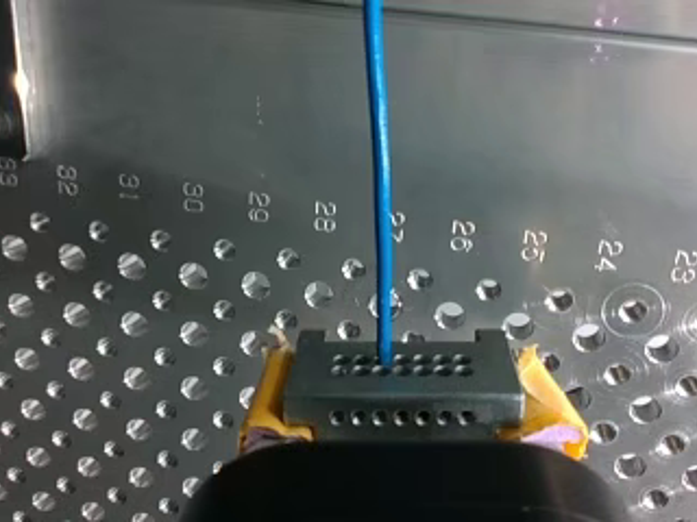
<question>At what distance from the camera does the point at (x=658, y=227) appear?</question>
<answer>About 17 centimeters.</answer>
<question>distance from camera to the point at (x=14, y=181)?</question>
<answer>About 21 centimeters.</answer>
<question>distance from camera to the point at (x=66, y=264)?</question>
<answer>About 21 centimeters.</answer>
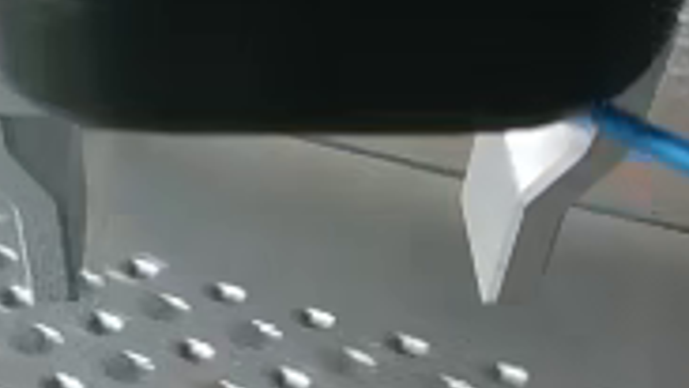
<question>At what distance from the camera does the point at (x=133, y=156) appear?</question>
<answer>About 28 centimeters.</answer>
<question>distance from camera to the point at (x=254, y=359)?</question>
<answer>About 23 centimeters.</answer>
<question>distance from camera to the point at (x=419, y=355)?</question>
<answer>About 24 centimeters.</answer>
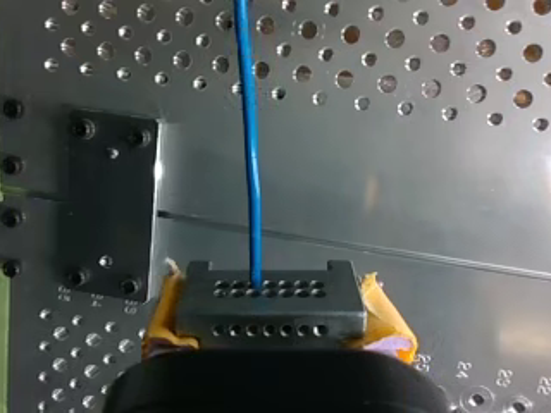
<question>At what distance from the camera does the point at (x=135, y=314) appear?</question>
<answer>About 29 centimeters.</answer>
<question>distance from camera to the point at (x=314, y=240)?</question>
<answer>About 26 centimeters.</answer>
<question>distance from camera to the point at (x=69, y=393)?</question>
<answer>About 30 centimeters.</answer>
